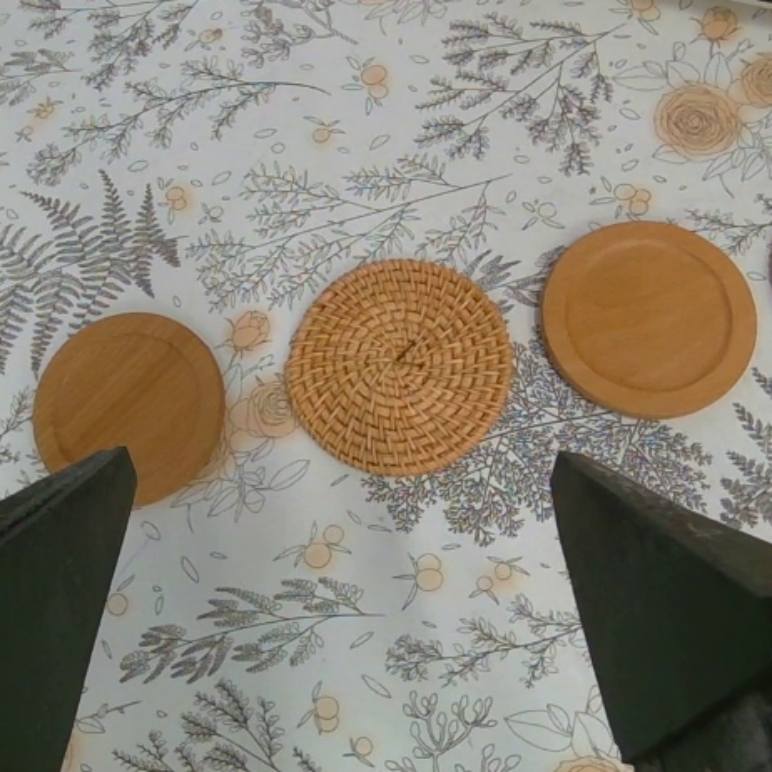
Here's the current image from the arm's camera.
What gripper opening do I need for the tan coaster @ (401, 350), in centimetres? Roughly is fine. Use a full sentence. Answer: To fit around the tan coaster @ (401, 350), the fingers should spread 10 centimetres.
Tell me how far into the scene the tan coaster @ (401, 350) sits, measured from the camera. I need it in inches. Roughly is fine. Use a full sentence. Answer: From the viewpoint of this photo, the tan coaster @ (401, 350) is 13 inches away.
